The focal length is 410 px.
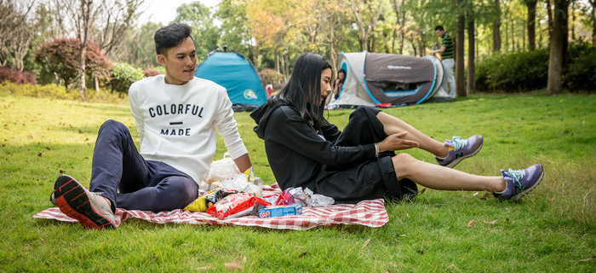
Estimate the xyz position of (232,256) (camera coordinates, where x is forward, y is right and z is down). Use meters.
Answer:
(2.01, -0.32, 0.59)

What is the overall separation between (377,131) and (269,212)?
95 centimetres

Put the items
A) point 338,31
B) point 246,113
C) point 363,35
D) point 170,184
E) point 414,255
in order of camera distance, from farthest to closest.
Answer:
1. point 338,31
2. point 363,35
3. point 246,113
4. point 170,184
5. point 414,255

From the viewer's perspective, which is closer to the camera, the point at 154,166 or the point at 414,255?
the point at 414,255

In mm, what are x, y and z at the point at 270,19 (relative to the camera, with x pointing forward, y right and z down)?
(24078, -1630, -6897)

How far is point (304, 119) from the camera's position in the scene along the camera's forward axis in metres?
2.74

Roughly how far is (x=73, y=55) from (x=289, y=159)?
41.8 ft

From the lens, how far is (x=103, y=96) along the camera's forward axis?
13.4m

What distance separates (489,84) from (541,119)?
777 cm

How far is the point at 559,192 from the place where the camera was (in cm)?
287

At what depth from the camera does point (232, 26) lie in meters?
38.1

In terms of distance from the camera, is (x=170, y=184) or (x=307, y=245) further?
(x=170, y=184)

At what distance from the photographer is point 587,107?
7543 millimetres

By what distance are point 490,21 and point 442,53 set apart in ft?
4.84

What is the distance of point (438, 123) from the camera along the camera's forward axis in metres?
7.60

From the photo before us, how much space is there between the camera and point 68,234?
228 centimetres

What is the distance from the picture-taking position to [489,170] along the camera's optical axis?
3.75m

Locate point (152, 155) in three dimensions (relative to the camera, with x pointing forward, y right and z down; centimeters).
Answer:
(291, -103, 14)

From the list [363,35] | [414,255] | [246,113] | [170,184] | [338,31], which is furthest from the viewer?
[338,31]

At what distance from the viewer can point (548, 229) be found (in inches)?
91.4

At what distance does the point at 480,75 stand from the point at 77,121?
1273 cm

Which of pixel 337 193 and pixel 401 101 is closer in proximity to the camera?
pixel 337 193

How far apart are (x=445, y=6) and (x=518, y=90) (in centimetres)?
353
